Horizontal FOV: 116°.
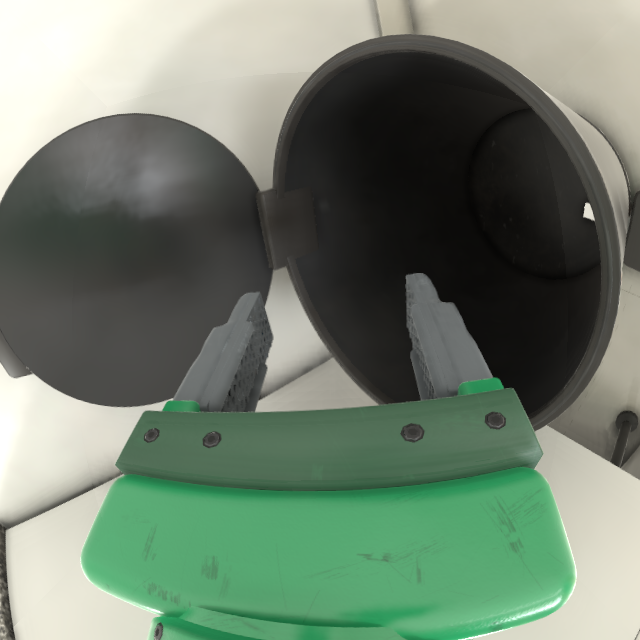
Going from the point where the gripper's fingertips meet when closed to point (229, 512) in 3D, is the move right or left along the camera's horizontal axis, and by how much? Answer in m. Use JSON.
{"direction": "left", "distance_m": 0.024}

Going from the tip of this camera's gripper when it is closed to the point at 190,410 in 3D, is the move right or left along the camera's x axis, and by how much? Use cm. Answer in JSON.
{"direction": "left", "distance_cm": 4.6}

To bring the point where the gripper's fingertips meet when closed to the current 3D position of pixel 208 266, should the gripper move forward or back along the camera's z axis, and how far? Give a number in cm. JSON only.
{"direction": "forward", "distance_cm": 8.9}

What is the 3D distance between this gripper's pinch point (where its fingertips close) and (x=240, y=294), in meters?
0.141

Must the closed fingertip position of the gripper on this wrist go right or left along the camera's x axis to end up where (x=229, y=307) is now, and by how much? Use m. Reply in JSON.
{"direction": "left", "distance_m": 0.087}

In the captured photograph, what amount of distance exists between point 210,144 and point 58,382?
0.758ft

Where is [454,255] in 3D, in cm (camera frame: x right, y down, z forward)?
(17.5, -8.4, 37.9)

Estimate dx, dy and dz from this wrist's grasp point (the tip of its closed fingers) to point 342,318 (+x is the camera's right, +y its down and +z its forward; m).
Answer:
(0.013, 0.005, 0.138)

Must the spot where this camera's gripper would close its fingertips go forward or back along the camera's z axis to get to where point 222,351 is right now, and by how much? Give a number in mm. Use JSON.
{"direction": "back", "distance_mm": 42}

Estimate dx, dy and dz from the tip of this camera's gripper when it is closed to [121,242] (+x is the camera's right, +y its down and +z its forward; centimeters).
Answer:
(-15.2, -5.1, 4.1)

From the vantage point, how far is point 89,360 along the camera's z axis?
0.212 metres

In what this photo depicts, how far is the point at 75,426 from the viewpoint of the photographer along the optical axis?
0.937 ft

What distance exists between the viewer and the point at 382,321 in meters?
0.302

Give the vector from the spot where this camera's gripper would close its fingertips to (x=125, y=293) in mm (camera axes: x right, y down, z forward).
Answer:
(-158, -15, 58)

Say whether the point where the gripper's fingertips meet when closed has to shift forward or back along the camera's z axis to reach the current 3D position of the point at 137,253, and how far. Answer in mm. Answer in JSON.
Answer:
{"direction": "forward", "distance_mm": 51}

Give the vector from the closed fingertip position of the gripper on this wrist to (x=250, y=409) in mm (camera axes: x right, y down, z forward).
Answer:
(-34, 40, -37)

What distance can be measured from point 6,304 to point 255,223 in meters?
0.216

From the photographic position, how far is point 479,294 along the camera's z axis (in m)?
0.348

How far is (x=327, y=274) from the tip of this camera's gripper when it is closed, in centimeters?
14.5

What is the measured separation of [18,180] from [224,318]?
20.8cm
